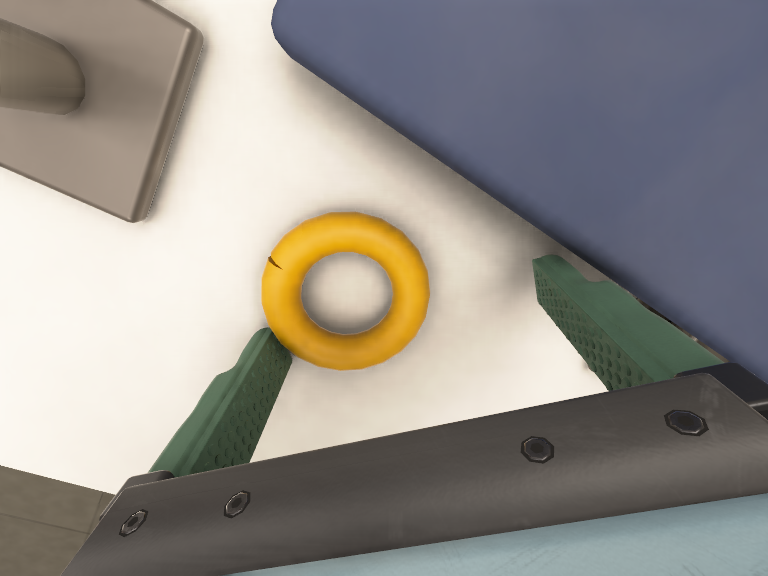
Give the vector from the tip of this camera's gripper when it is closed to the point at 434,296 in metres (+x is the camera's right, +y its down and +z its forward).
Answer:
(0.015, -0.007, 0.008)

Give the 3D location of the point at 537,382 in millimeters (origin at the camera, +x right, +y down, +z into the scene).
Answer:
(79, 49, 183)

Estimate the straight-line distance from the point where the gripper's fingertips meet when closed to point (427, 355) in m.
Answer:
0.031

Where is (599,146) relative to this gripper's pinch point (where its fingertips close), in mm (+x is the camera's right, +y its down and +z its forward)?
(56, -53, -47)

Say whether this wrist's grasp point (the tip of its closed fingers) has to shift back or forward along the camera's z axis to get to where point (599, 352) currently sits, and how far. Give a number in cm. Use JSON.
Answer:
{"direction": "back", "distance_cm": 5.4}

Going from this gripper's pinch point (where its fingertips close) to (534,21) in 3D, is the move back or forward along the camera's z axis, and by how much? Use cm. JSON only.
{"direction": "back", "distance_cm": 5.8}

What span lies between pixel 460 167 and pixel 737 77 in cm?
8.0

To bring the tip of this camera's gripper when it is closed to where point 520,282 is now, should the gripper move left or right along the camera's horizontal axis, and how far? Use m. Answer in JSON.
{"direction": "right", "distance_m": 0.054}

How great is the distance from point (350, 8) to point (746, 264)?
14.8 centimetres

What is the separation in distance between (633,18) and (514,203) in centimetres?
5.5

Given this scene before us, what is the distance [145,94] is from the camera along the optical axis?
0.114 metres

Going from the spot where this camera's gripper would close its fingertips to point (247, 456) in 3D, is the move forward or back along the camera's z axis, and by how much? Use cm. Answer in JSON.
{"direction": "back", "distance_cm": 3.8}

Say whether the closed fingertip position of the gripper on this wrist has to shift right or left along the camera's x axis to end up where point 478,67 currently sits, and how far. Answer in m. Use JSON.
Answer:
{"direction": "right", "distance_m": 0.018}

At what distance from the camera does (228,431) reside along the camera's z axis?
0.109 meters

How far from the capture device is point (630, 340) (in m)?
0.086

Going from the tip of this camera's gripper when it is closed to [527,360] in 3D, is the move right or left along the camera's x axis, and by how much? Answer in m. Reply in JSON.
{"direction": "right", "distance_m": 0.063}

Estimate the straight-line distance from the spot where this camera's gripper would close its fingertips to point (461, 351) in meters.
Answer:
0.040

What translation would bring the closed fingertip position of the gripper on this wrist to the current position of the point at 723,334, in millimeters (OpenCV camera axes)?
(114, 6, -24)

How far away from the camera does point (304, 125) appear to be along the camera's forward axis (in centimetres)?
13.1

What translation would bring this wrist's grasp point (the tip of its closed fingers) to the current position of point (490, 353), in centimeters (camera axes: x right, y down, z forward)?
(4.4, 2.1, 2.2)
